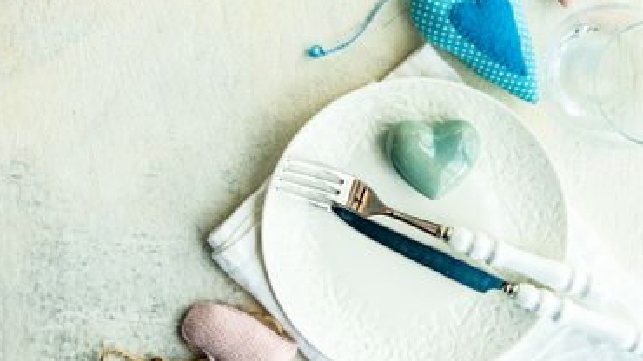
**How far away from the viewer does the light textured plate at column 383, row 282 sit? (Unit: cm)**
About 100.2 centimetres.

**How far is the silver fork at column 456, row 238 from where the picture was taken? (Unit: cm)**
About 96.8 centimetres.

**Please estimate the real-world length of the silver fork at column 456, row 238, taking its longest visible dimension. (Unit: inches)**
About 9.4 inches.

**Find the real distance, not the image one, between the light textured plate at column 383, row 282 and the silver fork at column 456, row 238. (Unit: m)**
About 0.065 metres.

